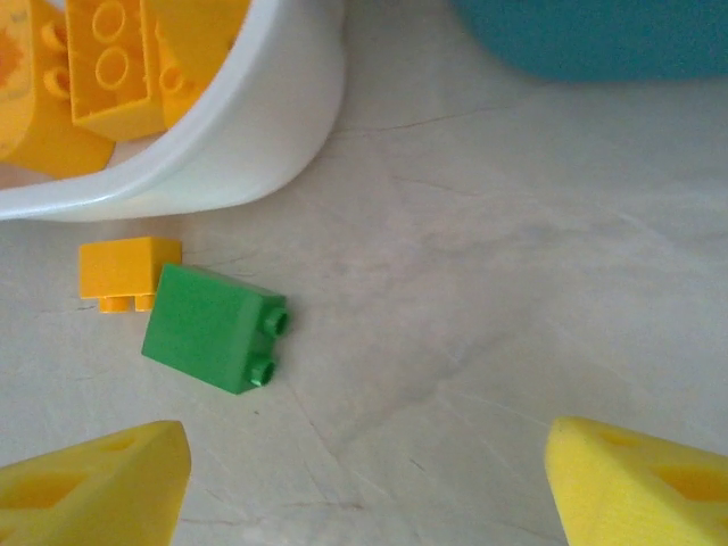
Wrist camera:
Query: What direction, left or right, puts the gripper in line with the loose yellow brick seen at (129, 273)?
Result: Left
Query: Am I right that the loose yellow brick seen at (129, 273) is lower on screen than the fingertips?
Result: No
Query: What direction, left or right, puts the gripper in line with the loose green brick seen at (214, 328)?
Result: Left
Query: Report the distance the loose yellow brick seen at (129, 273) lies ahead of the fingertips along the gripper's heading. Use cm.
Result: Approximately 6.5 cm
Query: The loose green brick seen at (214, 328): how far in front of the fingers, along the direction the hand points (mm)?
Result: Approximately 48 mm
